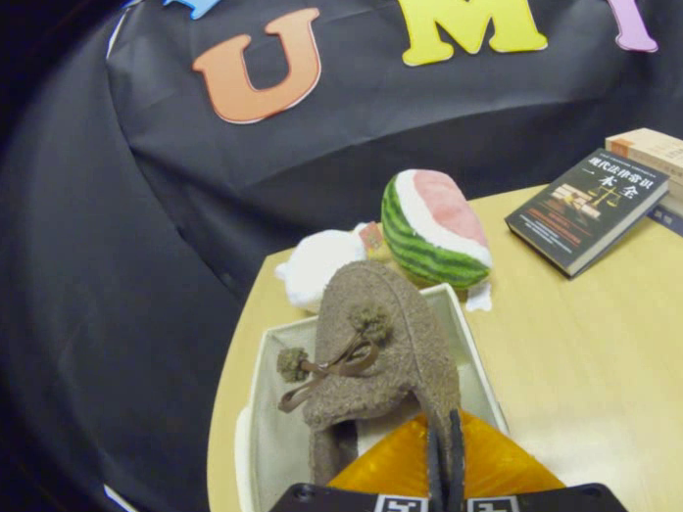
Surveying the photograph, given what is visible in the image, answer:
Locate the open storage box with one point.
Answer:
(469,359)

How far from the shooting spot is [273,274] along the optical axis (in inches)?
30.16

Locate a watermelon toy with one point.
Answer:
(434, 229)

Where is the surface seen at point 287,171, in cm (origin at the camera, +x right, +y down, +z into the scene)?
(-14.5, -23.1, 74.7)

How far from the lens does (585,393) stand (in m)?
0.231

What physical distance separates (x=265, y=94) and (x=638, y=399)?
3.038 ft

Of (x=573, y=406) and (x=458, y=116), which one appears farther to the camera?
(x=458, y=116)

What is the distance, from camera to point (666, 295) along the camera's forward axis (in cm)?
25.4

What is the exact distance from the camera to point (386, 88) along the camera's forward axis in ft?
2.004

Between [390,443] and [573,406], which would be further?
[573,406]

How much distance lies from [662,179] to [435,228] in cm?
39.5

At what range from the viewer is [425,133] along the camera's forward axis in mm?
651

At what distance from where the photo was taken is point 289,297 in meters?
0.496

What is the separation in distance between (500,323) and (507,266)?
5.23 inches

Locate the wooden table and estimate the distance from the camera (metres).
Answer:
(664,366), 0.188 metres

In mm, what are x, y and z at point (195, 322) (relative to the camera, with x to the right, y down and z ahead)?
(-444, 199, 824)

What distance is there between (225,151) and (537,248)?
0.748 meters

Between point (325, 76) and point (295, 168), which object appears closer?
point (325, 76)

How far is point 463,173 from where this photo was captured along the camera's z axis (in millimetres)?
691

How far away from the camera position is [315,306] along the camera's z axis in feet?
1.592
